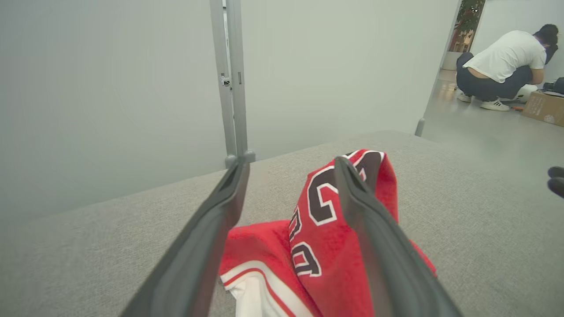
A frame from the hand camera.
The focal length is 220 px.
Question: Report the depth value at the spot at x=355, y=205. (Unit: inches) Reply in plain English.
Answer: The distance between the lens and the spot at x=355, y=205 is 3.0 inches.

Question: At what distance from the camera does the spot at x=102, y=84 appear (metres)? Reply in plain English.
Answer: From the viewpoint of this photo, the spot at x=102, y=84 is 0.478 metres away.

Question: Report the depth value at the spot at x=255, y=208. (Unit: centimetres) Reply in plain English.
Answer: The range from the camera to the spot at x=255, y=208 is 31.5 centimetres.

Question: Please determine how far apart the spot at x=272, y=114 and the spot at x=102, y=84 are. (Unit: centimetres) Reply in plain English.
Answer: As the crow flies, the spot at x=272, y=114 to the spot at x=102, y=84 is 46.1 centimetres.

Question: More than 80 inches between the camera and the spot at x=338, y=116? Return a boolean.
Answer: false

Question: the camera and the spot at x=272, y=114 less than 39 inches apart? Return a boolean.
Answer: true

